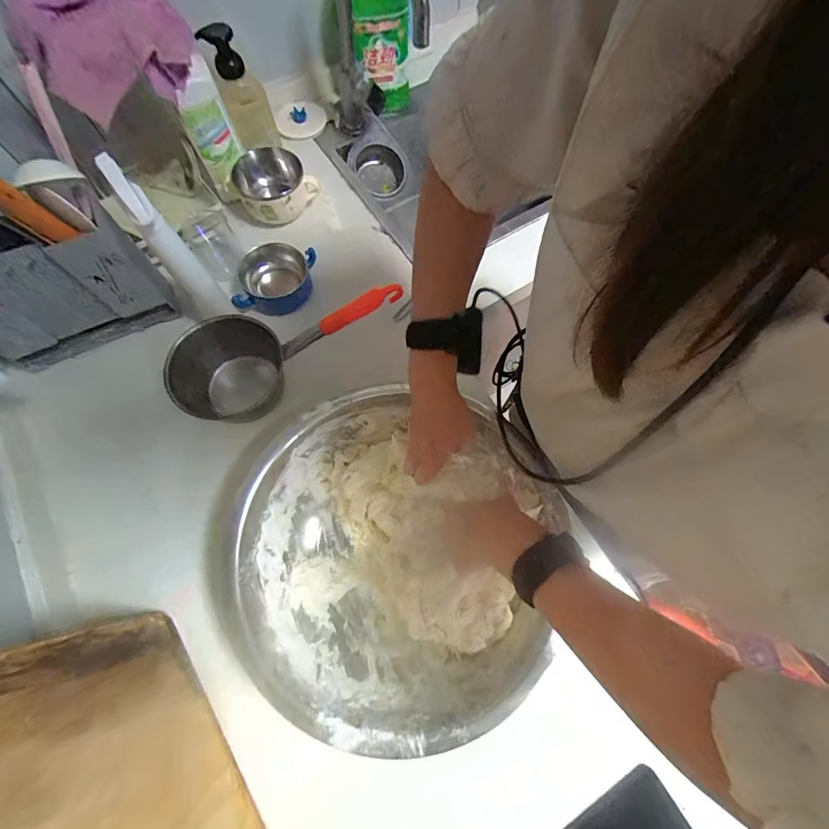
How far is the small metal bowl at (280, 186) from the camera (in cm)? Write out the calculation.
Endpoints: (247, 151), (296, 220)
Real span ≈ 15.2 cm
Apparent span = √((296 - 247)² + (220 - 151)²) = 85 px
Focal length ≈ 400 px
Distance = focal length × real span / apparent span = 400 × 15.2 / 85 = 71.5 cm
